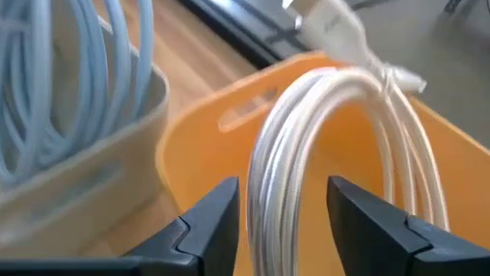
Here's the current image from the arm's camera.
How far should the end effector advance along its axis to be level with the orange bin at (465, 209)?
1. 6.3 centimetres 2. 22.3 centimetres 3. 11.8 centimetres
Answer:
1
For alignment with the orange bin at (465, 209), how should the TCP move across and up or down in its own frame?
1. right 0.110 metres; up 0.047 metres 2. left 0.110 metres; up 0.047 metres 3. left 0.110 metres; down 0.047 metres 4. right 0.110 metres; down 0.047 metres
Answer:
4
